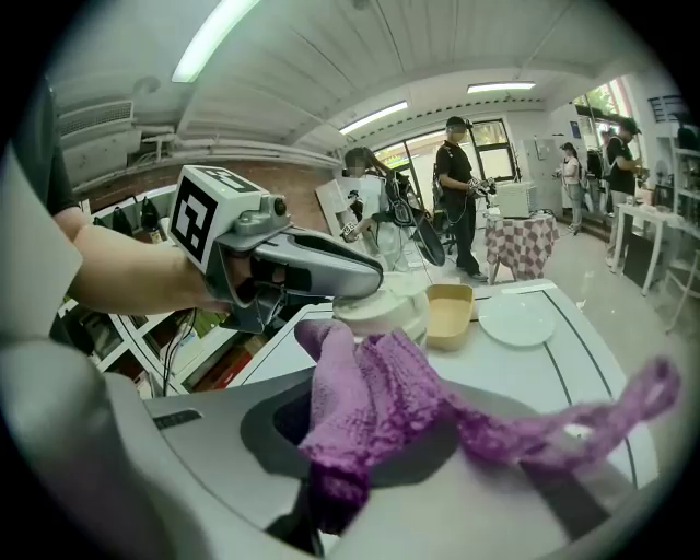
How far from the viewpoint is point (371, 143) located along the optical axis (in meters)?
3.711

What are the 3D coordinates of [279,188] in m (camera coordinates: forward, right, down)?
(2.812, -1.370, -1.788)

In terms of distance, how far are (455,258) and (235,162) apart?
386.3 centimetres

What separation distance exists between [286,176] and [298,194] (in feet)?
1.450

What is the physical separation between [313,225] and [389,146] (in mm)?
3128

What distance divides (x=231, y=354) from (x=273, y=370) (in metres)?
1.930

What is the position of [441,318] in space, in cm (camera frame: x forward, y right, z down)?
(35.6, 20.9, 8.5)

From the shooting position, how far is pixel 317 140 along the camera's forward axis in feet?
10.306

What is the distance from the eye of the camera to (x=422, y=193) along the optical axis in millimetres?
4117

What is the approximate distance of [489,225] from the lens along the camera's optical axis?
122.2 centimetres

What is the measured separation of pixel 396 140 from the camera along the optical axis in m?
3.582

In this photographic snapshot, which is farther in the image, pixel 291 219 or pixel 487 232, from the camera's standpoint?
pixel 291 219

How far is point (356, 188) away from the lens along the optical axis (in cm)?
450.7

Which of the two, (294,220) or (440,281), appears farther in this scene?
(294,220)

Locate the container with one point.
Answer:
(386,311)

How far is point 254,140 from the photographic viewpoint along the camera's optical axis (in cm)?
219.3

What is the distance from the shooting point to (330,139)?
3.291 m

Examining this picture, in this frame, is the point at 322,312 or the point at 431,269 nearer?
the point at 322,312
